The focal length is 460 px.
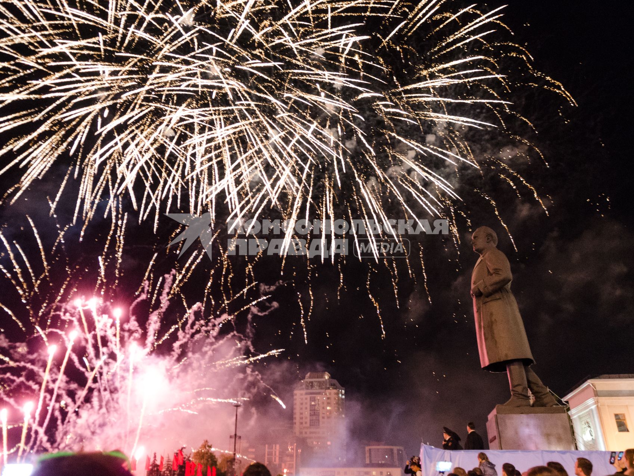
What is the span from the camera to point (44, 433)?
26.1 metres

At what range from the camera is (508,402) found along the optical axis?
768 centimetres

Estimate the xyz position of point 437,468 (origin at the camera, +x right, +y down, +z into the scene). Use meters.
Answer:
(1.88, 3.62, 7.34)

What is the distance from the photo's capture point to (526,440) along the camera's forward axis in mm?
7349

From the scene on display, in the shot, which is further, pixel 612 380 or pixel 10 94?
pixel 612 380

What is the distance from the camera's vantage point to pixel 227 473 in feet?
144

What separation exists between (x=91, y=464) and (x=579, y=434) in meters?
51.3

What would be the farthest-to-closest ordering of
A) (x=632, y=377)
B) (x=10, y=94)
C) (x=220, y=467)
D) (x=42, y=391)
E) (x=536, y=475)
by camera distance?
(x=220, y=467) → (x=632, y=377) → (x=42, y=391) → (x=10, y=94) → (x=536, y=475)

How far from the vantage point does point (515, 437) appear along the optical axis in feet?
24.2

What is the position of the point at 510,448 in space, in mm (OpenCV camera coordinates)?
(3028, 3288, 7350)

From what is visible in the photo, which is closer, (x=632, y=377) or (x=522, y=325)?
(x=522, y=325)

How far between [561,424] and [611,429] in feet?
129

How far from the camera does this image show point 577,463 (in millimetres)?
4526

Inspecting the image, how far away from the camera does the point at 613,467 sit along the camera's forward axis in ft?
22.1

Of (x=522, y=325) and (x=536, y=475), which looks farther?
(x=522, y=325)

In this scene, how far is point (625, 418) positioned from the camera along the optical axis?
126ft

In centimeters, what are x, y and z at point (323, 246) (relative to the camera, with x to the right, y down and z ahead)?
(21, 28, 1528)

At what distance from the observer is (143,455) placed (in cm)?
5479

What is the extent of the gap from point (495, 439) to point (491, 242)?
3336mm

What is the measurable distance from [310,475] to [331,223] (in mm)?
77753

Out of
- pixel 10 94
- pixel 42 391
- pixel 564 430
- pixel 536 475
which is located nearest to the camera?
pixel 536 475

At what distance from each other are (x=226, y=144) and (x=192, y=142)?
1.05m

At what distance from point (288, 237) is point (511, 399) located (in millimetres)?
8222
